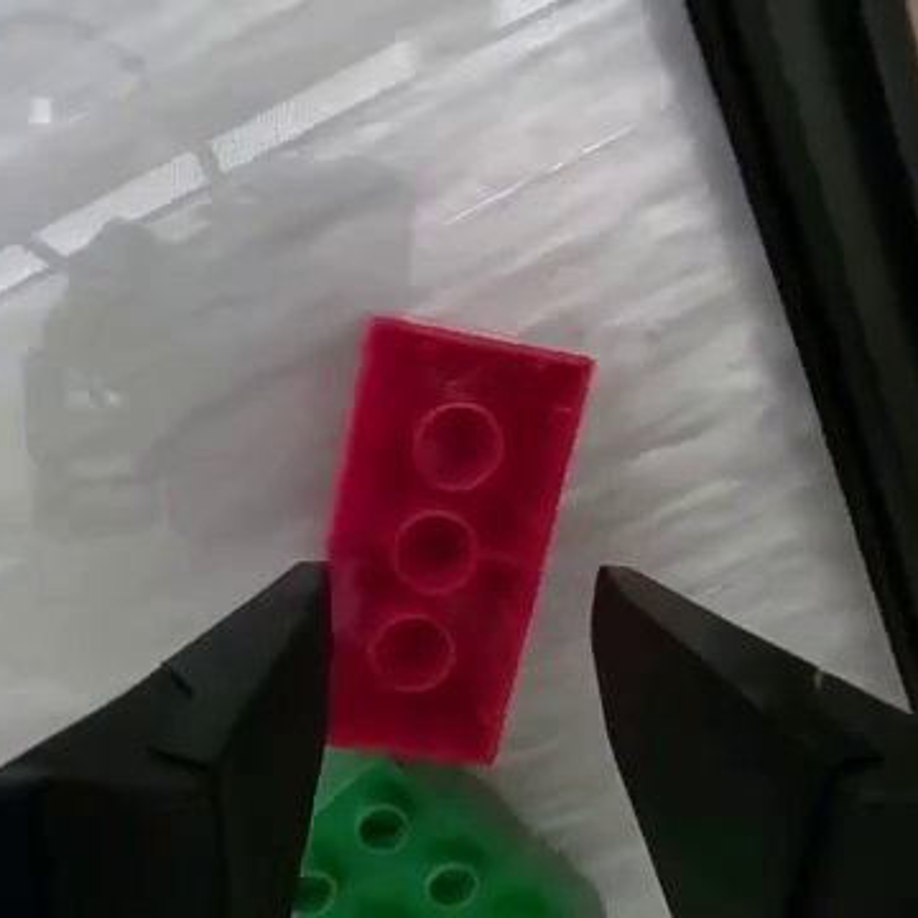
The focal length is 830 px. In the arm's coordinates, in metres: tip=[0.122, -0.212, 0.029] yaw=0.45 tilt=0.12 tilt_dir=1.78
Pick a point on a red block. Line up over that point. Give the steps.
Red block: pixel (450, 539)
Where the gripper would land: (462, 559)
Offset right in the image: about -0.002 m
Offset up in the image: about 0.002 m
Image right, in the arm's axes = (cos(yaw), sin(yaw)) = (cos(0.45), sin(0.45)) = (0.900, 0.435)
Image up, in the arm's axes = (-sin(yaw), cos(yaw)) = (-0.435, 0.900)
Move = offset right * image right + offset up * image up = -0.002 * (0.900, 0.435) + 0.002 * (-0.435, 0.900) = (-0.003, 0.001) m
New position = tip + move = (0.122, -0.212) + (-0.003, 0.001) = (0.119, -0.211) m
Distance to move = sqrt((-0.003)^2 + 0.001^2) = 0.003 m
Lined up before moving (within 0.02 m)? 0.003 < 0.02, so yes
